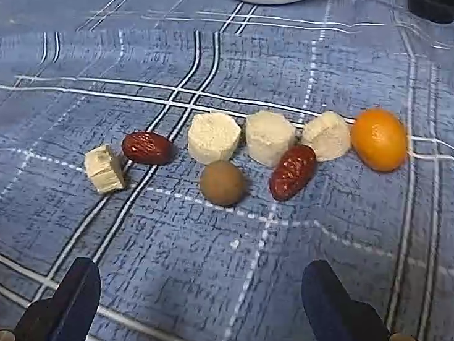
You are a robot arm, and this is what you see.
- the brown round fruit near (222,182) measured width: 22 millimetres
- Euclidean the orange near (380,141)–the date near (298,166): 44 millimetres
